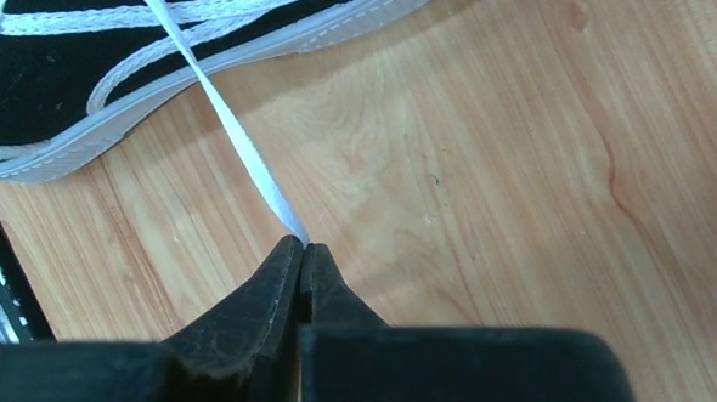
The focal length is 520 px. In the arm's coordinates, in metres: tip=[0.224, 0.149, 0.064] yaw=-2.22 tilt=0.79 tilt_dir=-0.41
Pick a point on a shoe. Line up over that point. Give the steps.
Shoe: pixel (24, 32)
Going straight down, the gripper lands at: (345, 218)
Error right in the picture ≈ -0.074 m
Error up in the picture ≈ 0.062 m
Picture right, in the arm's axes = (cos(yaw), sin(yaw)) = (cos(-2.22), sin(-2.22)) = (-0.605, -0.797)
Picture up, in the arm's axes = (-sin(yaw), cos(yaw)) = (0.797, -0.605)
Move = error right × picture right + error up × picture up = -0.074 × (-0.605, -0.797) + 0.062 × (0.797, -0.605) = (0.094, 0.021) m
New position = tip + move = (0.224, 0.149) + (0.094, 0.021) = (0.318, 0.170) m
Distance to move = √(0.094² + 0.021²) = 0.096 m
Lined up before the move (within 0.02 m)? 0.096 ≥ 0.02, so no
